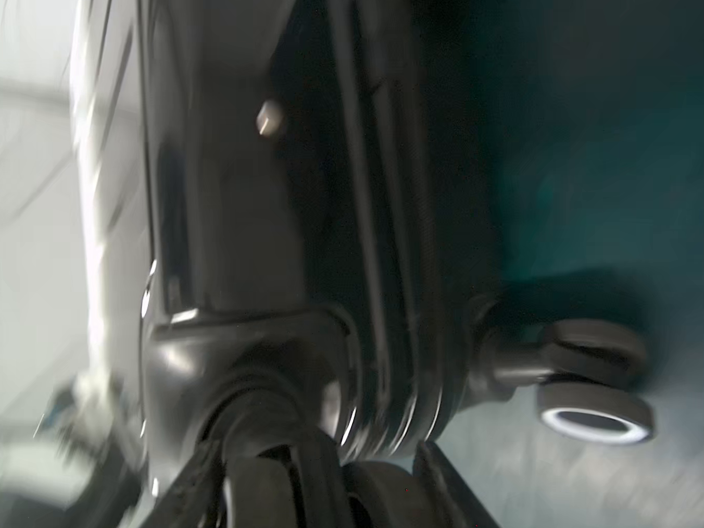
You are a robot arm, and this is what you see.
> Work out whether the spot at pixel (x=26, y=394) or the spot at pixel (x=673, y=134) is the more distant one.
spot at pixel (x=26, y=394)
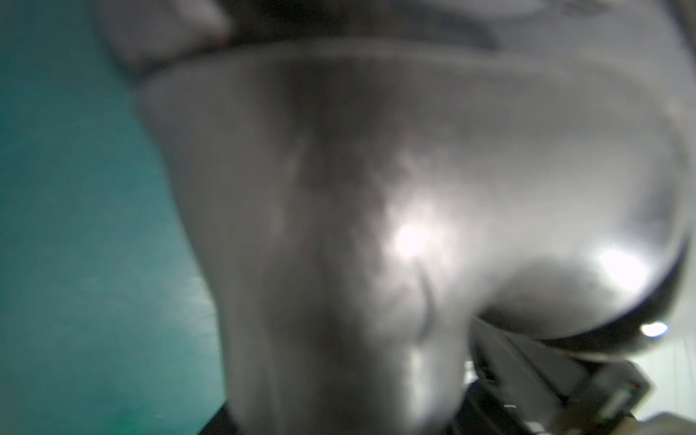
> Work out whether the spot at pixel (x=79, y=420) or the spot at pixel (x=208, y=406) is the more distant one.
spot at pixel (x=79, y=420)
